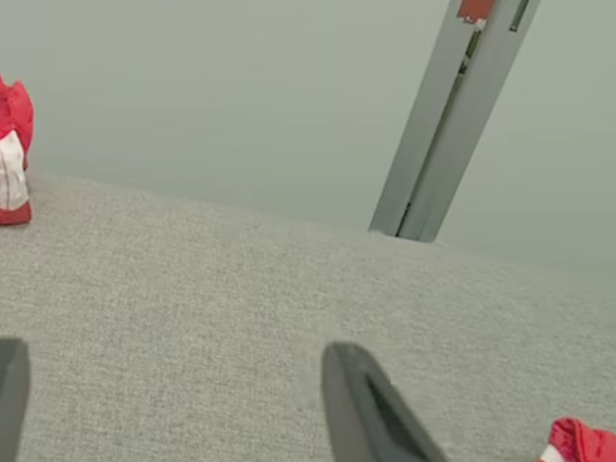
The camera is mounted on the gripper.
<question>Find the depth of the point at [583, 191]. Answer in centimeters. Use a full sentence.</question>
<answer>The camera is separated from the point at [583, 191] by 83.8 centimeters.</answer>
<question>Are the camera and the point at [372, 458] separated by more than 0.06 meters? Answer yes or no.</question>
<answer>Yes</answer>
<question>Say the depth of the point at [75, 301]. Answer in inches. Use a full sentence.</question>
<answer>In this image, the depth of the point at [75, 301] is roughly 12.7 inches.</answer>
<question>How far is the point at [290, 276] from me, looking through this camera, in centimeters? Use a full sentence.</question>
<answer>The camera is separated from the point at [290, 276] by 40.2 centimeters.</answer>
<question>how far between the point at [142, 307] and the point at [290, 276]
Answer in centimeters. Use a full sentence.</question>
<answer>The Euclidean distance from the point at [142, 307] to the point at [290, 276] measures 9.6 centimeters.</answer>
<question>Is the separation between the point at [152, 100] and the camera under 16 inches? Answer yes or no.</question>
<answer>No</answer>
